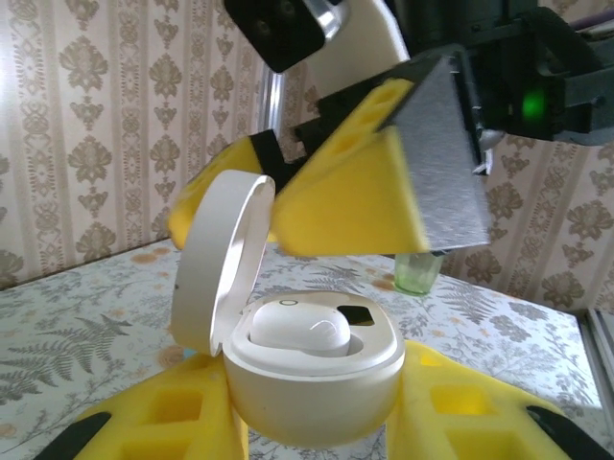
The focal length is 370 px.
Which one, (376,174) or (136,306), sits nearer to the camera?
(376,174)

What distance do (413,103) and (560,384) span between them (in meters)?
0.509

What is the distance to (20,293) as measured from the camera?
1.590 ft

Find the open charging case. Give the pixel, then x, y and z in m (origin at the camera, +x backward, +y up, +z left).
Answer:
[317, 383], at (-0.063, -0.026, -0.001)

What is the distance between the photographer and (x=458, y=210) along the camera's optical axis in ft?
0.353

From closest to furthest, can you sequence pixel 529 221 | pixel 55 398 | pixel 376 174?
pixel 376 174 → pixel 55 398 → pixel 529 221

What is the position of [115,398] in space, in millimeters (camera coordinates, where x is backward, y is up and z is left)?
(-66, -30, 35)

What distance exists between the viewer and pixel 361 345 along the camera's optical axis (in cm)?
7.5

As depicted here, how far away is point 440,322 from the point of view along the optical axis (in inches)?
22.02

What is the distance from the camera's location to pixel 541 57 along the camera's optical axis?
0.662 feet

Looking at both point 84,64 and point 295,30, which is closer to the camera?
point 295,30

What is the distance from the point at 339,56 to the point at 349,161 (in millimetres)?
98

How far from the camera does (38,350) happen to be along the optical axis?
0.394 m

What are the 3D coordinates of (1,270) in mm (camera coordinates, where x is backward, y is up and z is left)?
(-496, -54, 414)

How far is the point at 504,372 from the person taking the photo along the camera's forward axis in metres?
0.465

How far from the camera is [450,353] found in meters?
0.489

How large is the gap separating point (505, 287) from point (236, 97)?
67.8 centimetres

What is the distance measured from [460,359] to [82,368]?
441 mm
